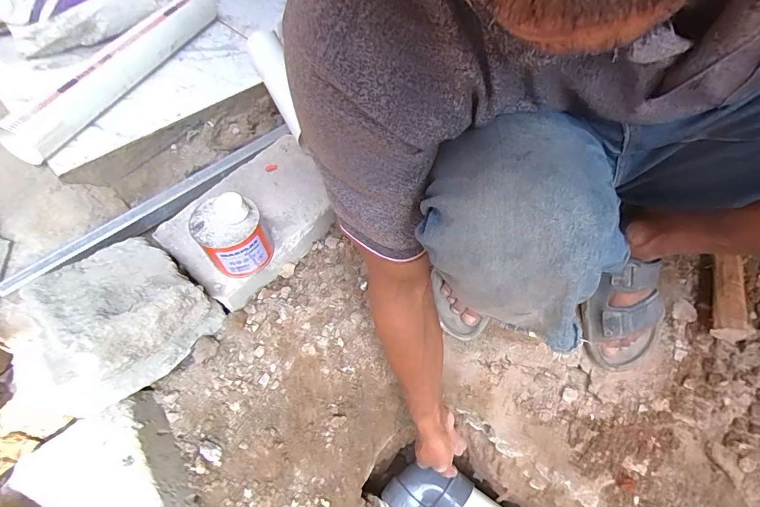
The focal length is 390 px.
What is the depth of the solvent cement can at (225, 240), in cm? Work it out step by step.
Edge pixels: (206, 199), (261, 269)
Physical size ≈ 13.9 cm
Size in pixels = sqrt((261 - 206)^2 + (269 - 199)^2) = 89 px
Distance from the camera = focal length * physical size / size in pixels = 390 * 13.9 / 89 = 60.9 cm
